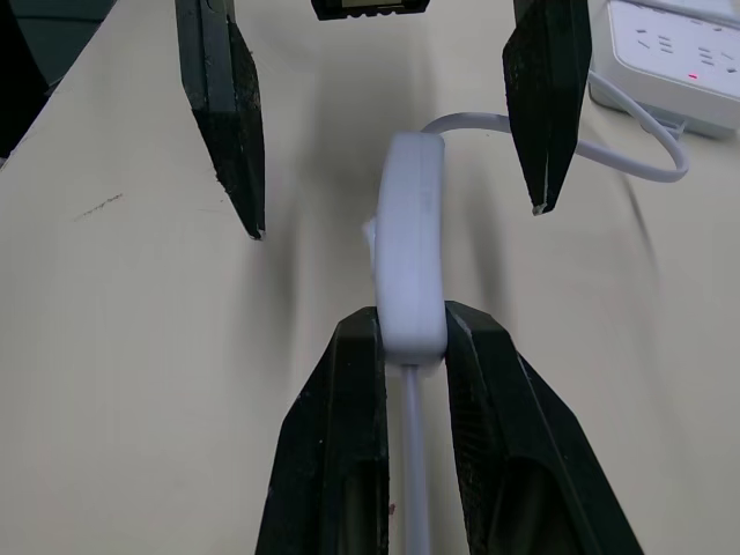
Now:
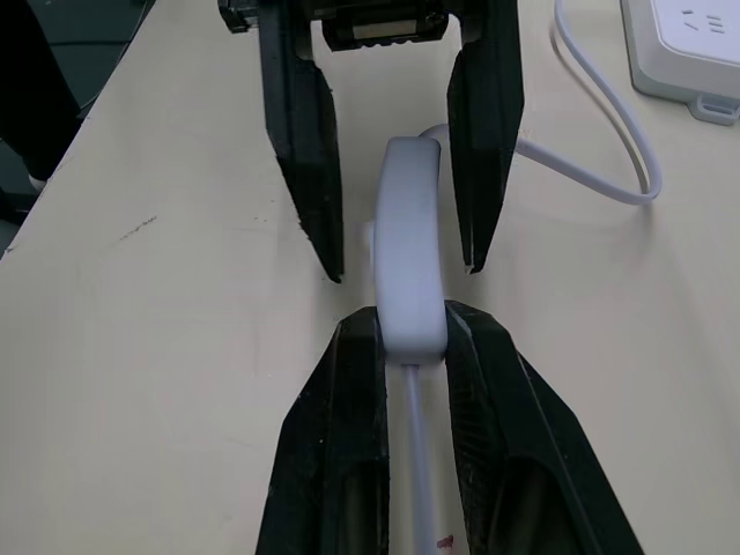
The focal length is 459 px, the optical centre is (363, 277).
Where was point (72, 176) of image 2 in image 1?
[35, 150]
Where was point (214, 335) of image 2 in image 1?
[173, 313]
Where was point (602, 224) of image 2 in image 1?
[552, 224]
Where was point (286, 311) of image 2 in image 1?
[245, 292]
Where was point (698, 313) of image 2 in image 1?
[634, 310]
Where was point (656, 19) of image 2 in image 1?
[612, 34]
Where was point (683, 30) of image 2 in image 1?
[636, 47]
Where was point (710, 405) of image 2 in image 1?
[638, 393]
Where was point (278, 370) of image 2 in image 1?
[234, 348]
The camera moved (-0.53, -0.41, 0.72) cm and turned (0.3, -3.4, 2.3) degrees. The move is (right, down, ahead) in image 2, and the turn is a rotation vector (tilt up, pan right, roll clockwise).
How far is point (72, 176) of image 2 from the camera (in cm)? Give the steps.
In image 1: (35, 150)
Lens distortion: small
Corrected for the turn = (35, 150) rotated by (-0.3, 3.4, -2.3) degrees = (70, 170)
Shift in y = 170 - 176 = -6 px, too small to triangulate
Depth ≈ 18.9 cm
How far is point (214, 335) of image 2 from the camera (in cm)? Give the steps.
In image 1: (173, 313)
Lens distortion: small
Corrected for the turn = (173, 313) rotated by (-0.3, 3.4, -2.3) degrees = (206, 321)
Shift in y = 321 - 335 = -14 px
Pixels from centre = 321 - 277 = 44 px
Depth = (focal length × move down - pixels from centre × move ahead) / shift = (459 × (-0.41) - 44 × 0.72) / (-14) = (-188.19 - 31.68) / (-14) = -219.87 / (-14) = 15.7 cm
